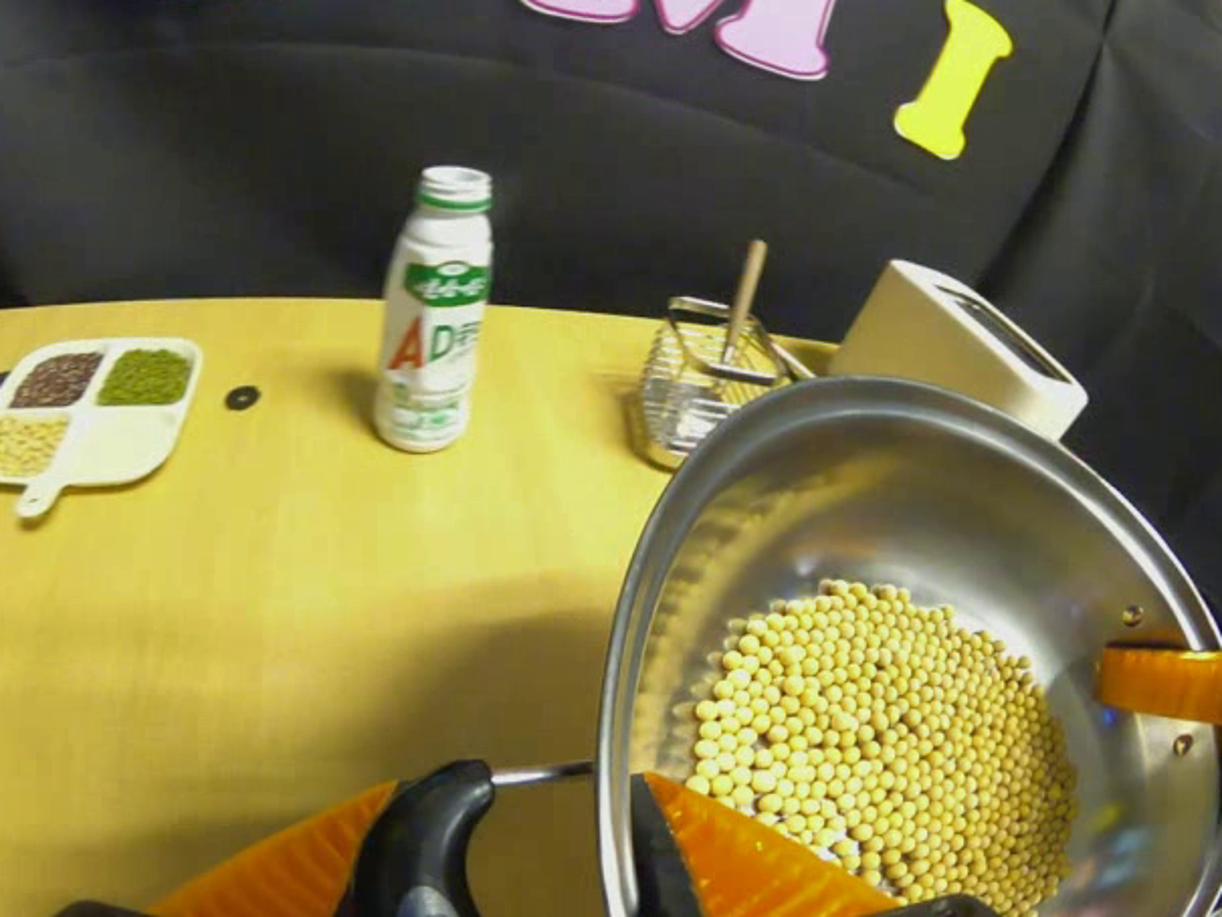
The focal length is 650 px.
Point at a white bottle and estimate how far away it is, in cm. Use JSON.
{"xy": [435, 285], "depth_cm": 33.0}
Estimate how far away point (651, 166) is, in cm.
60.4
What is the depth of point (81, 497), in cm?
33.4
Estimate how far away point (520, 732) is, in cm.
29.4
